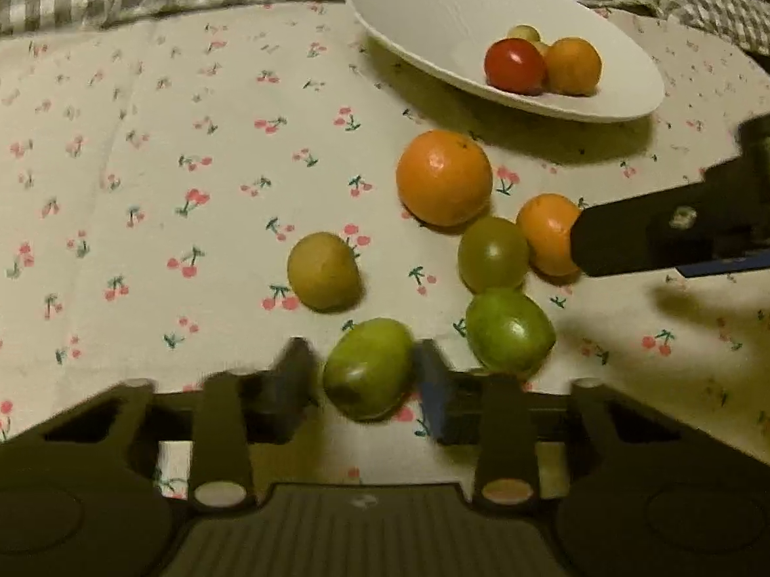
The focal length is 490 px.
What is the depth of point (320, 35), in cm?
31.0
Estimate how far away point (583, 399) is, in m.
0.09
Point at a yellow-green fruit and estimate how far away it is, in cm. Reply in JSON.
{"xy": [323, 269], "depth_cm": 16.7}
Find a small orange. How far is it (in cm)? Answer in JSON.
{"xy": [549, 234], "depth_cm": 17.8}
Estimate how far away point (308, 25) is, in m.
0.32
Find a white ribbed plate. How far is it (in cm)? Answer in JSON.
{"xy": [435, 12], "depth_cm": 31.6}
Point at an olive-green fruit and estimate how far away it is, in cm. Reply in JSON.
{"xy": [494, 254], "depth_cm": 17.3}
